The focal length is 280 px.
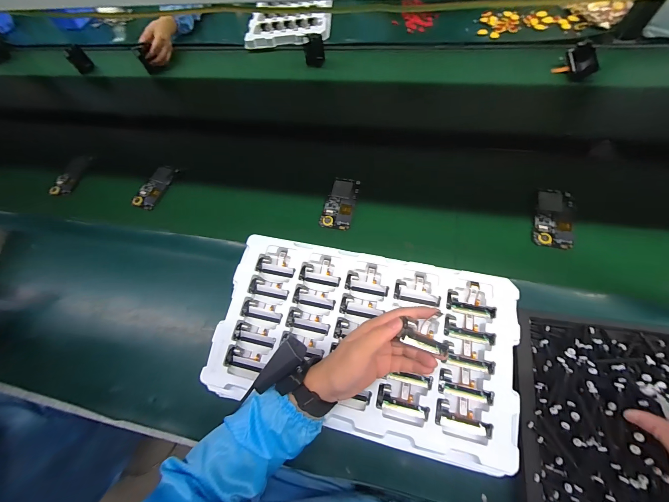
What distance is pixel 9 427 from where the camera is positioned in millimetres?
570

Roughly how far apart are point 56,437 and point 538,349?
1022 mm

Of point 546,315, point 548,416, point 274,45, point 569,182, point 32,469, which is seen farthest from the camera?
point 274,45

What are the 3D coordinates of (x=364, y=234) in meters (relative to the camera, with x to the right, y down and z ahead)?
(0.061, -0.032, 0.564)

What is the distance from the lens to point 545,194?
550 millimetres

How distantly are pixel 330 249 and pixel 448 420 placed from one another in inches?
11.48

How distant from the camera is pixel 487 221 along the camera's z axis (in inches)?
21.72

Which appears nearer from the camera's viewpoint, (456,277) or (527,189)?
(456,277)

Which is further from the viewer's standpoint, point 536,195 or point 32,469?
point 32,469

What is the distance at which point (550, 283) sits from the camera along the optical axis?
1.596ft

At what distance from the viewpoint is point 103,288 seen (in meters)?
0.83

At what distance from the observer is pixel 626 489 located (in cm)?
32.2

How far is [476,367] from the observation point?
39.1cm

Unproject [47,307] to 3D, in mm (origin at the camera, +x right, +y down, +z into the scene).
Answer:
(-739, 148, 726)

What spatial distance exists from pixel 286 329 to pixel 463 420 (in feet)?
0.89

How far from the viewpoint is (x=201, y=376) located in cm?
42.0

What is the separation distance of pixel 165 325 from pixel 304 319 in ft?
0.98

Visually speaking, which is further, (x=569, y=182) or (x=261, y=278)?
(x=569, y=182)

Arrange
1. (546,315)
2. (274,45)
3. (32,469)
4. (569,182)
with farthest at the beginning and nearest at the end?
(274,45) → (32,469) → (569,182) → (546,315)

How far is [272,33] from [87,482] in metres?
1.38

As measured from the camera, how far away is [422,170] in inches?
24.85

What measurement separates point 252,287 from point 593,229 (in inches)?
23.89

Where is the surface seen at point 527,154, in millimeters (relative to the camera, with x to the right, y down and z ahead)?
(408, -203, 594)
